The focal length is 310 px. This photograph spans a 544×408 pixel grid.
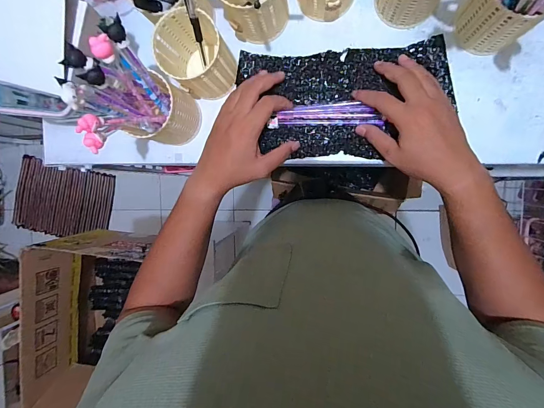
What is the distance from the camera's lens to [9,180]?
1.67 metres

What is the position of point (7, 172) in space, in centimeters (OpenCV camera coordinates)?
(-138.3, -16.5, 163.8)

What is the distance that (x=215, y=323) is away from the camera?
0.28m

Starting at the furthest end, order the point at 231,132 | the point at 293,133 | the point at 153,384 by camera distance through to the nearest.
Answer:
the point at 293,133, the point at 231,132, the point at 153,384

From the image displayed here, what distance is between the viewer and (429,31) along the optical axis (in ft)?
1.39

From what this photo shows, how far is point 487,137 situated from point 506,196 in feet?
4.00

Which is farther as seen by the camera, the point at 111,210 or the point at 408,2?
the point at 111,210

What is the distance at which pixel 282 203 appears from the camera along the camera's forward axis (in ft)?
2.18

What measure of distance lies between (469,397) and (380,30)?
1.432 ft

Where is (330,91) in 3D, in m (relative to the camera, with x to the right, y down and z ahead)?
(0.084, -0.161, 0.450)

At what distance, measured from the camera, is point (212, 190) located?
43.2cm

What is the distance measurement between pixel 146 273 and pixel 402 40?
0.49 m

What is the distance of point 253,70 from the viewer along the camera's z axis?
1.525ft

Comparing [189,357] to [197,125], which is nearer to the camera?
[189,357]

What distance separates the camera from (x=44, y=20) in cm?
43.2

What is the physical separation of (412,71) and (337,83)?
98 millimetres

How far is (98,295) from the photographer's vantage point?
2.934 ft

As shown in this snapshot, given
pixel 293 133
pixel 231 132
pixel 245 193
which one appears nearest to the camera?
pixel 231 132

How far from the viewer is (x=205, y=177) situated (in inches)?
16.97

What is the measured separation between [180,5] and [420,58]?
32.1 centimetres

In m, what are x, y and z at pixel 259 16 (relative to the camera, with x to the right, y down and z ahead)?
(-0.016, -0.235, 0.391)

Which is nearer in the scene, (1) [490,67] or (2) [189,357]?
(2) [189,357]

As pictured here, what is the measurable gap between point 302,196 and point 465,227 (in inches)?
12.48
